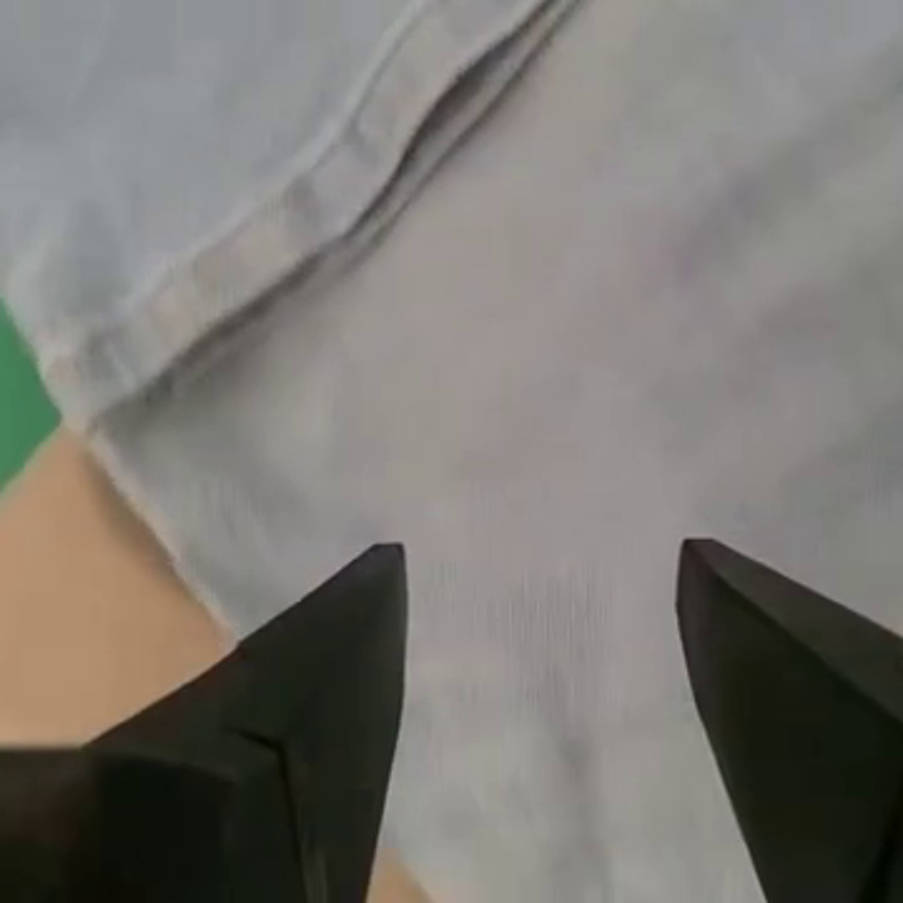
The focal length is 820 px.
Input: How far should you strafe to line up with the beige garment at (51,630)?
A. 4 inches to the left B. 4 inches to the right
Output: A
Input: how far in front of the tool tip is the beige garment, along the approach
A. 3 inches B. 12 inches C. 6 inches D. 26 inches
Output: A
